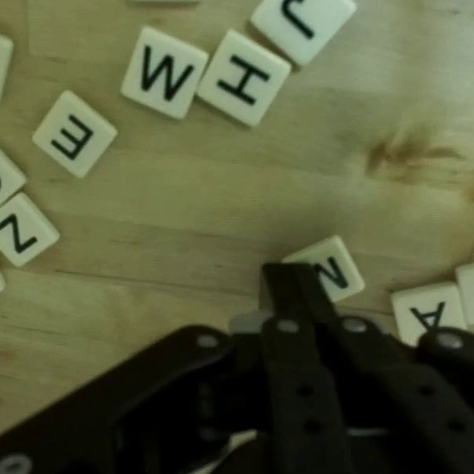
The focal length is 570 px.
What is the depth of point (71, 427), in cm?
9.4
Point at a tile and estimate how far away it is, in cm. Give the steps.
Position in the image: (73, 136)
Edges: (48, 114), (100, 155)
Apparent size = √((100 − 48)² + (155 − 114)²) = 66 px
Actual size ≈ 1.8 cm
Distance from the camera = focal length × actual size ÷ apparent size = 570 × 1.8 ÷ 66 = 15.5 cm
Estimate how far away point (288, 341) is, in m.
0.12
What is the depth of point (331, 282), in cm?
17.4
